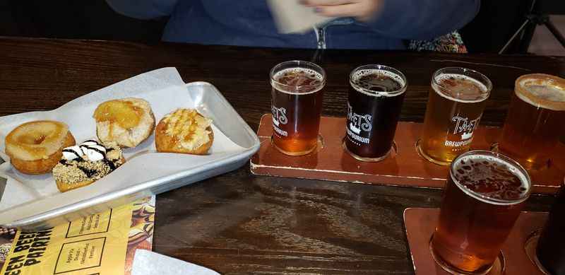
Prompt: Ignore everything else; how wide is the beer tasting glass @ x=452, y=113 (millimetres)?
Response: I'd say 53 mm.

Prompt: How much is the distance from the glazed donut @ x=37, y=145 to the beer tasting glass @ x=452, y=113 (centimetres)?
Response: I get 40.0 cm.

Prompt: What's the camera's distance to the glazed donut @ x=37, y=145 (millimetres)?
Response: The glazed donut @ x=37, y=145 sits about 660 mm away.

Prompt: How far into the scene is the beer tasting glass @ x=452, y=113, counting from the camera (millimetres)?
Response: Depth: 640 mm.

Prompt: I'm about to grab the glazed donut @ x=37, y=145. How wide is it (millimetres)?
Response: roughly 64 mm

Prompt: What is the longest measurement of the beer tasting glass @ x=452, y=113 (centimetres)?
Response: 9.6 cm.

